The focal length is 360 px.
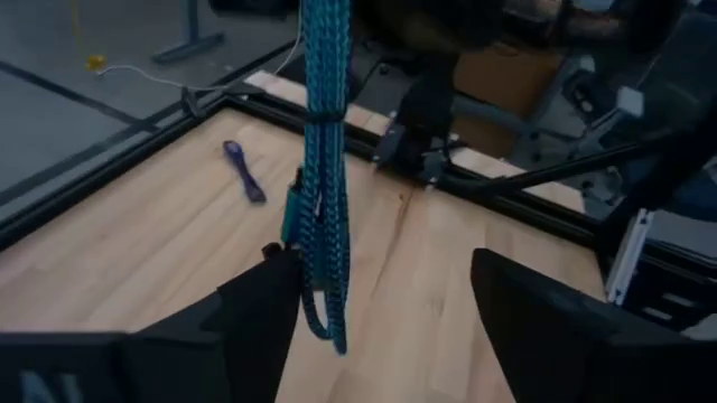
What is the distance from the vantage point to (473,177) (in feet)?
2.240

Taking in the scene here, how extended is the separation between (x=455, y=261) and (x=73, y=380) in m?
0.536

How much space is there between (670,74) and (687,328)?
1.829 metres

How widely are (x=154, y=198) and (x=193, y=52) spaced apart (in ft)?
9.013

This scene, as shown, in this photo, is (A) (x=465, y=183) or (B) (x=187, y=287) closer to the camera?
(B) (x=187, y=287)

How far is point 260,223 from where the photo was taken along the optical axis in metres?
0.509

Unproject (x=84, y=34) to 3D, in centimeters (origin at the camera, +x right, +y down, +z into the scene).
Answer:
(-200.6, -124.2, 260.1)

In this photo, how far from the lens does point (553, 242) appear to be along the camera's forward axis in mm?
627

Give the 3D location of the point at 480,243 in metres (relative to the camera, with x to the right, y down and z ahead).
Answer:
(0.191, 0.061, 0.581)

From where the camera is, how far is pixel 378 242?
0.532 metres

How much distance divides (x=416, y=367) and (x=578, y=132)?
9.443ft

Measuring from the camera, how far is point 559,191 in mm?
739

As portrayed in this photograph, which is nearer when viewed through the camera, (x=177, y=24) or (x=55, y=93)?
(x=55, y=93)

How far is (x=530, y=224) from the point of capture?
648mm

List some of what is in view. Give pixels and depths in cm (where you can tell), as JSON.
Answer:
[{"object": "purple cable", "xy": [243, 172]}, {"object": "counter", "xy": [134, 247], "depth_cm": 43.3}]

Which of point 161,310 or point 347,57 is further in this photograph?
point 161,310

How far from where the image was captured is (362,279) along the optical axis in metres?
0.477

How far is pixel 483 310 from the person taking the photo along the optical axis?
9.8cm
